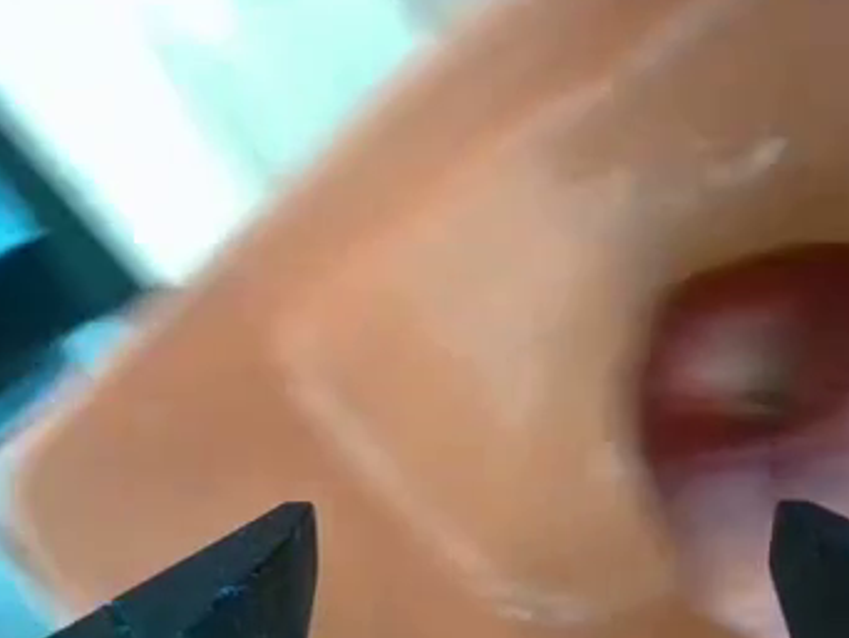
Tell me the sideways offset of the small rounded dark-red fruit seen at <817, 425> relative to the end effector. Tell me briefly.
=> Around 4.4 cm to the right.
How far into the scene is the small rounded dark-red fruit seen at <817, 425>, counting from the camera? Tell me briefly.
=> The camera is 13.6 cm from the small rounded dark-red fruit seen at <817, 425>.
